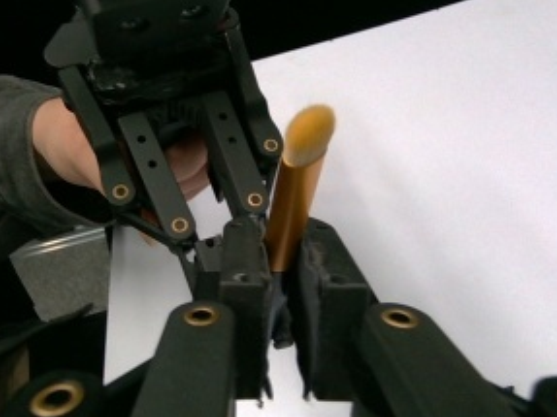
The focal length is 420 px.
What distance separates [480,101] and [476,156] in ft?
0.234

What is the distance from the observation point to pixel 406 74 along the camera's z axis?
16.83 inches

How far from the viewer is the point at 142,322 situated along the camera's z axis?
0.273 meters

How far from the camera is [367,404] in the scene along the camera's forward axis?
6.9 cm

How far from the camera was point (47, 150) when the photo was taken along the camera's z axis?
0.701 ft

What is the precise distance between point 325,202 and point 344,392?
0.826 ft

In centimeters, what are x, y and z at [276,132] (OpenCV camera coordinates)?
(-0.1, -2.8, 16.0)

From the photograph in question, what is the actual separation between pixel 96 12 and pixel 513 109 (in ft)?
1.141

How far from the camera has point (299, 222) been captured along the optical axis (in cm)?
8.9

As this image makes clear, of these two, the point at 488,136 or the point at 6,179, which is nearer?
the point at 6,179

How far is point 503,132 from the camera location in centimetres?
34.9

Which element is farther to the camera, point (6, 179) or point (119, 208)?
point (6, 179)

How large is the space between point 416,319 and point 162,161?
0.101m

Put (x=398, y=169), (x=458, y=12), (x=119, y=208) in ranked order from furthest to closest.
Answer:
1. (x=458, y=12)
2. (x=398, y=169)
3. (x=119, y=208)

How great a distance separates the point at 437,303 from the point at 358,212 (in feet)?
0.283

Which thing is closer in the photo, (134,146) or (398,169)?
(134,146)

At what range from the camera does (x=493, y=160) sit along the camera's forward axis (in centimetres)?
33.1

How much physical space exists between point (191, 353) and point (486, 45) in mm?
472

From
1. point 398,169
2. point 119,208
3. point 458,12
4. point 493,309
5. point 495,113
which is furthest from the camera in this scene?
point 458,12

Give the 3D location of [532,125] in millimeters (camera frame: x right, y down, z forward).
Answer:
(196, -65, 351)

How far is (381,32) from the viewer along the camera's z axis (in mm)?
493

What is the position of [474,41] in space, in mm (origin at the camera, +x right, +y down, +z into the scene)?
(195, -167, 448)

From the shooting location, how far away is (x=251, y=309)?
74 millimetres
